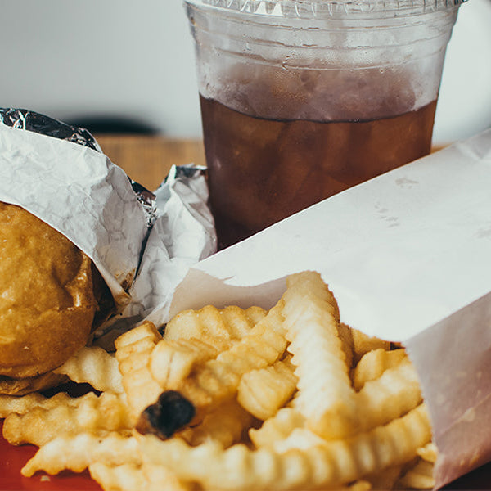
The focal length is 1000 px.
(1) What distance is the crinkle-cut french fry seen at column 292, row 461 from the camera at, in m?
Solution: 0.274 metres
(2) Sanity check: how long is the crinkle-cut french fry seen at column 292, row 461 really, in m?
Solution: 0.079 metres
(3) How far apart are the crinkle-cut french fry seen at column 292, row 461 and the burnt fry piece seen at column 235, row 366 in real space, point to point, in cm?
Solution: 4.1 centimetres
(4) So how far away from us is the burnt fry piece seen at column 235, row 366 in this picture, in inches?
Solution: 12.0 inches
